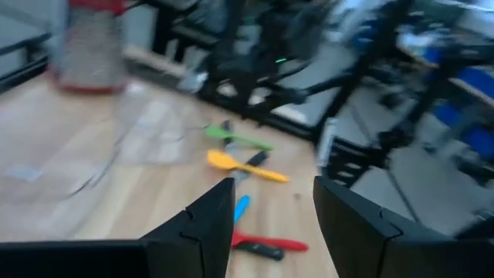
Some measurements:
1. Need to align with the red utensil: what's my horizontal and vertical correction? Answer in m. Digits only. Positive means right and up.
+0.072, -0.281
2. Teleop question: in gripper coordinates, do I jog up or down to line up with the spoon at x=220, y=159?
down
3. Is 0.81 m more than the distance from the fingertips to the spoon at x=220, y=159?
Yes.
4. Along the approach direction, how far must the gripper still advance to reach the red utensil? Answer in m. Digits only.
0.269
